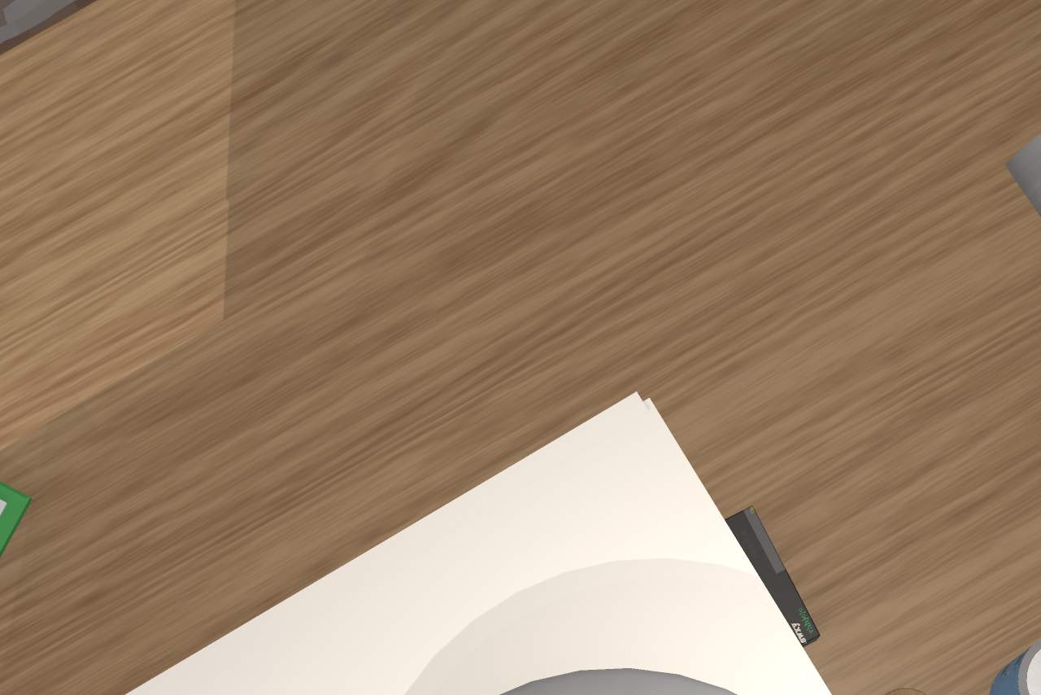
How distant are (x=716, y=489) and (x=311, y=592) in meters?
0.561

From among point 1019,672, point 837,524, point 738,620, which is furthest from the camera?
point 837,524

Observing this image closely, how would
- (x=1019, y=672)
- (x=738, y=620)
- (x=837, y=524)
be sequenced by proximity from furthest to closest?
1. (x=837, y=524)
2. (x=1019, y=672)
3. (x=738, y=620)

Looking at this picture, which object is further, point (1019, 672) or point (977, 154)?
point (977, 154)

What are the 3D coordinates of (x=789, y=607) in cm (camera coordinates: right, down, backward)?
(15.3, 14.8, -213.6)

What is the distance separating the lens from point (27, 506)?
2168mm

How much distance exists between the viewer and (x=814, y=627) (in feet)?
7.002

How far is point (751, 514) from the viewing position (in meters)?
2.146

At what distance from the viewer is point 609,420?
5.480 feet

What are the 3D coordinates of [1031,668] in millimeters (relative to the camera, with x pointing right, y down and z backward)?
(275, 173, -2025)

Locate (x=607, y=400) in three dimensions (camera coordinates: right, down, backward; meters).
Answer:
(0.051, 0.031, -2.187)

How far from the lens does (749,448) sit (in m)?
2.182

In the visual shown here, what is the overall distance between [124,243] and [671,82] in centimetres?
33.5

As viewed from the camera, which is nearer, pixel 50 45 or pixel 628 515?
pixel 628 515

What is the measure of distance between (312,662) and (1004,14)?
0.769 metres

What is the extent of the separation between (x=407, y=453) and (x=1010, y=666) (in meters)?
0.369

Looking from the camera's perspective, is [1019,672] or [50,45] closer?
[1019,672]

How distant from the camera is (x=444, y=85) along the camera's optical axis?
2.220m

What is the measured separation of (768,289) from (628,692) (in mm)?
601

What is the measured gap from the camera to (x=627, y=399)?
65.83 inches

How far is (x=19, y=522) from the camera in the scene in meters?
2.169

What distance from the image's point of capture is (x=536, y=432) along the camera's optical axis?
218.3 cm

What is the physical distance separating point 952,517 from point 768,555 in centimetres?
11.6
